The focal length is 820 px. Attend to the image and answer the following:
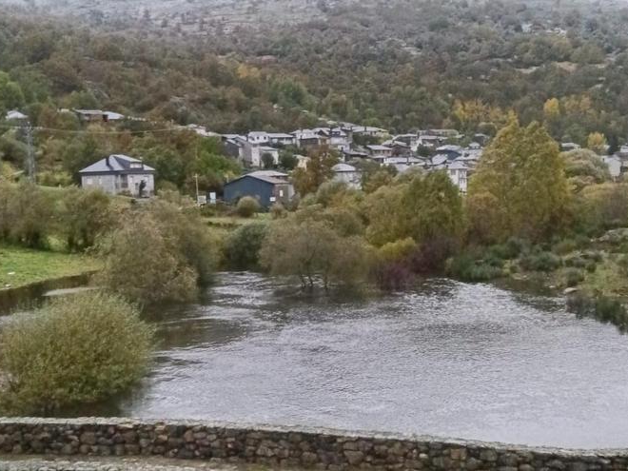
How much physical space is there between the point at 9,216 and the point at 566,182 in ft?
109

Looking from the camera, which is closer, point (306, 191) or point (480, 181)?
point (480, 181)

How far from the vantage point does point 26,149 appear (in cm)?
6941

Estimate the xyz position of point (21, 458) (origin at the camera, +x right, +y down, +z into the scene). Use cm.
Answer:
(-513, 391, 1422)

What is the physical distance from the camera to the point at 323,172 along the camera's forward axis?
68446mm

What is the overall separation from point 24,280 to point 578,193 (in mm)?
36296

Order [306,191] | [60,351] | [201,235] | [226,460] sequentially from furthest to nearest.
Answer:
[306,191], [201,235], [60,351], [226,460]

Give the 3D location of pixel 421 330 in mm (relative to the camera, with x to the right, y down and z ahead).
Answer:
(3815, 3396, 29438)

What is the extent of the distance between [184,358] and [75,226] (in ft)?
82.2

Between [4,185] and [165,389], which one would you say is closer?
[165,389]

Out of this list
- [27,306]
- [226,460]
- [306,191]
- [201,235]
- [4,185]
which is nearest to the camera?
[226,460]

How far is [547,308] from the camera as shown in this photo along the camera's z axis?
34.1 meters

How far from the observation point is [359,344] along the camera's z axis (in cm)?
2724

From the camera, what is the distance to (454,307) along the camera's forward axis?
34.4 meters

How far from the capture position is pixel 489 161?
50228 mm

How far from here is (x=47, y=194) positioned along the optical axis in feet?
170

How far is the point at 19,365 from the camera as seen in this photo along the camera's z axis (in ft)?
63.5

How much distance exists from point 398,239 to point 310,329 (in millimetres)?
16791

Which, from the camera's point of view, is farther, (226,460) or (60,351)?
(60,351)

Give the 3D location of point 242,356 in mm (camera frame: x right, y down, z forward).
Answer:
(-2281, 3836, 25982)

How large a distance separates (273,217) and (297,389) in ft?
111

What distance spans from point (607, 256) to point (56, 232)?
31484 millimetres

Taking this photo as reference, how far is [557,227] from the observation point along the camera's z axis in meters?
49.6
